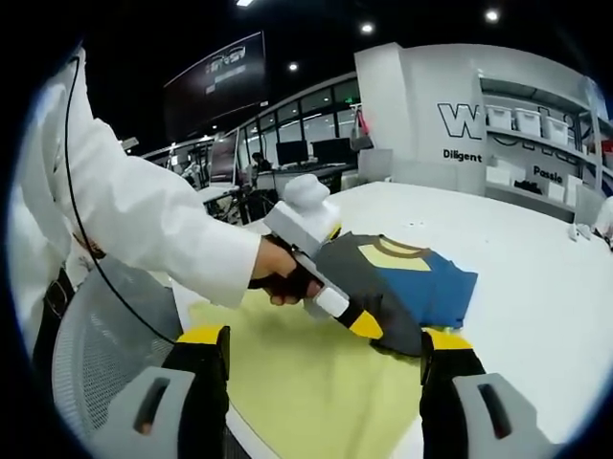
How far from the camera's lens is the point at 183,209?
0.17m

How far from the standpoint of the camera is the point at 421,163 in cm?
103.0

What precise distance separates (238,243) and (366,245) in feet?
1.07

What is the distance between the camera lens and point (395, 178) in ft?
3.82

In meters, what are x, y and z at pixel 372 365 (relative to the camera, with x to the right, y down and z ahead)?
(0.061, 0.142, 0.188)

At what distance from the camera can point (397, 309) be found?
25.3cm

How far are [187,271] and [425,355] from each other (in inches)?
7.93

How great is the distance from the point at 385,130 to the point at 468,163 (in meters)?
1.16

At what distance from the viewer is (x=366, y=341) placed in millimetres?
221

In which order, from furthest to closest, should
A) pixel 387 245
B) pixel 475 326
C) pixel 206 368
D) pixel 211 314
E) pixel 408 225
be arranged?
pixel 408 225 → pixel 387 245 → pixel 211 314 → pixel 475 326 → pixel 206 368

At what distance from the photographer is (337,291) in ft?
0.61

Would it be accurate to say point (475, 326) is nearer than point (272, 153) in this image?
Yes

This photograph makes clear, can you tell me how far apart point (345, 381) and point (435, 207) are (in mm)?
671

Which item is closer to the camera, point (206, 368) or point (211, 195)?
point (206, 368)

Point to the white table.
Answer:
(536, 286)

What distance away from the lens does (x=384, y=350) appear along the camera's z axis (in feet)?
0.67

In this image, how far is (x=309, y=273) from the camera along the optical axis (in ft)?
0.63

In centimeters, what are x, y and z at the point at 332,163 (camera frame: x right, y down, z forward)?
(21.6, -105.3, 270.9)
